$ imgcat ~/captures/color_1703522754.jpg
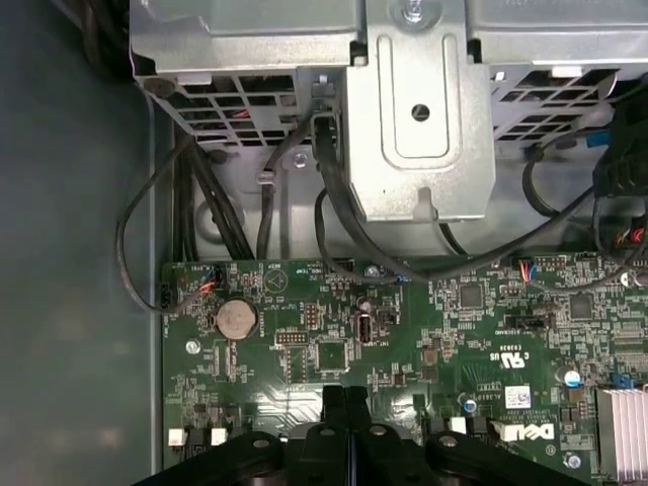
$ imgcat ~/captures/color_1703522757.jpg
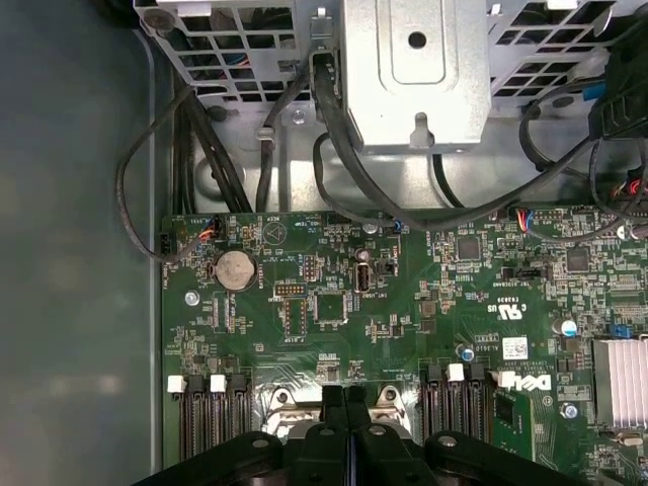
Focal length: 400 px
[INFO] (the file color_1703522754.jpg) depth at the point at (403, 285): 21.1 cm
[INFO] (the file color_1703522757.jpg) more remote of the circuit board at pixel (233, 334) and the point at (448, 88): the circuit board at pixel (233, 334)
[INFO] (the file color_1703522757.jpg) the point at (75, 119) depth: 14.5 cm
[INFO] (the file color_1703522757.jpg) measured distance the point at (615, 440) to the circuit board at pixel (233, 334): 20.5 cm
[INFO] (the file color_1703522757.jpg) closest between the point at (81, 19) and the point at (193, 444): the point at (81, 19)
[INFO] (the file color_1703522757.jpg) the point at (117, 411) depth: 16.9 cm
